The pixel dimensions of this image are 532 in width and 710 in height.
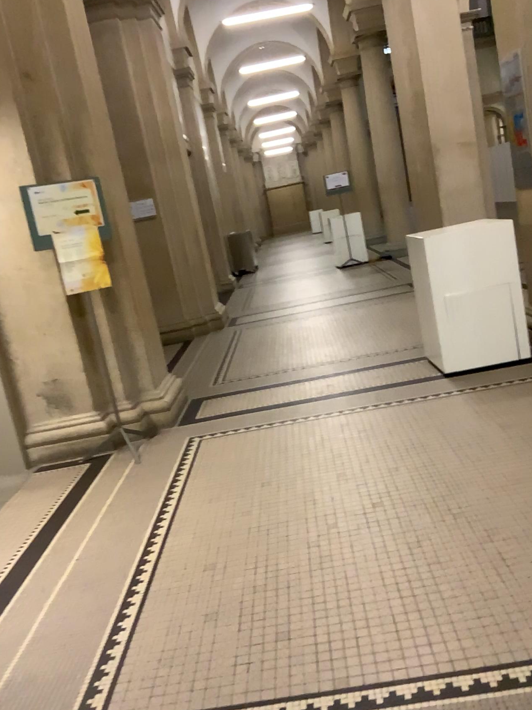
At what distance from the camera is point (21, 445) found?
457 centimetres

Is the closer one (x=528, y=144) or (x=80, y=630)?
(x=80, y=630)

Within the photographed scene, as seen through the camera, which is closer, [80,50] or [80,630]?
[80,630]

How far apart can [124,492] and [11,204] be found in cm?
203

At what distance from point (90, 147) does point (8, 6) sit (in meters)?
0.97

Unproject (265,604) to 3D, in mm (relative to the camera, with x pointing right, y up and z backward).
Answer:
(-2, -908, -2463)

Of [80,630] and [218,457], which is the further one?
[218,457]

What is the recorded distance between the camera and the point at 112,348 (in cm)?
480

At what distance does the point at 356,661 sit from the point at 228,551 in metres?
0.93

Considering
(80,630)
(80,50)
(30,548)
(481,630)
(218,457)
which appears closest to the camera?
(481,630)

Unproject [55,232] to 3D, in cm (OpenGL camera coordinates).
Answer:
(-134, 78, -426)

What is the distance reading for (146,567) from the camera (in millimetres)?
2897

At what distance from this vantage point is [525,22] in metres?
4.42

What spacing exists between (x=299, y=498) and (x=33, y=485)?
1.90m

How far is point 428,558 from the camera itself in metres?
2.55

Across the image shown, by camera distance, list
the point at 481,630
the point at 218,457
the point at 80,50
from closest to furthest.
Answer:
the point at 481,630 < the point at 218,457 < the point at 80,50

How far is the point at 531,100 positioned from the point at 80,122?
9.97ft

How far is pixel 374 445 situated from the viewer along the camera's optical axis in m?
3.75

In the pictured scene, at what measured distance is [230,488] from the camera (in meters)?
3.54

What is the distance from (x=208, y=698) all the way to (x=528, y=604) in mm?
1049

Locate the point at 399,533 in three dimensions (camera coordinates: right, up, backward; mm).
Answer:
(548, -727, -2764)

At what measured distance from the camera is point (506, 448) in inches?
133

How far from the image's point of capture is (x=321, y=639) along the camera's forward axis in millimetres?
2212
